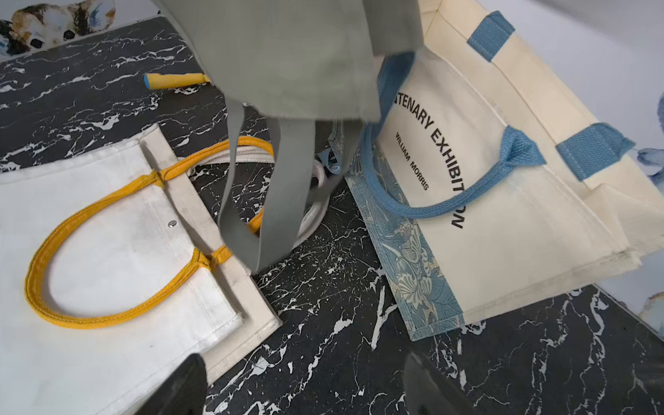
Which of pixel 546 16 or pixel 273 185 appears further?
pixel 546 16

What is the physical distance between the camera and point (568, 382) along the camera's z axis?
0.390m

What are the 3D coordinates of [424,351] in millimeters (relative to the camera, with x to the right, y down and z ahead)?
(116, 172, 366)

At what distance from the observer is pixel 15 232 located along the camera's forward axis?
0.287m

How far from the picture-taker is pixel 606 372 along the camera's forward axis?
1.340ft

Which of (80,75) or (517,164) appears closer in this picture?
(517,164)

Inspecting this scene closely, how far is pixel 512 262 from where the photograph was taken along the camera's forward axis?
242mm

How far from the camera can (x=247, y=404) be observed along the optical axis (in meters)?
0.085

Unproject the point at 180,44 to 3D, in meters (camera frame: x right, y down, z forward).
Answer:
(-0.329, -0.329, 0.570)

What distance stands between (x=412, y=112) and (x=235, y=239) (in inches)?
9.87

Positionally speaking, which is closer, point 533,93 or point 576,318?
point 533,93

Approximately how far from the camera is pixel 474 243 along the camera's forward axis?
0.275 m

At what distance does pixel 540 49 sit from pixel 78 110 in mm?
711

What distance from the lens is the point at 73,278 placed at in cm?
28.6

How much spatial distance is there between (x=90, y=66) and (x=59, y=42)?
173 millimetres

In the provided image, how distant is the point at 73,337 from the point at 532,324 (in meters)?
0.569

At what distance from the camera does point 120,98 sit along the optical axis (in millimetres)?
467
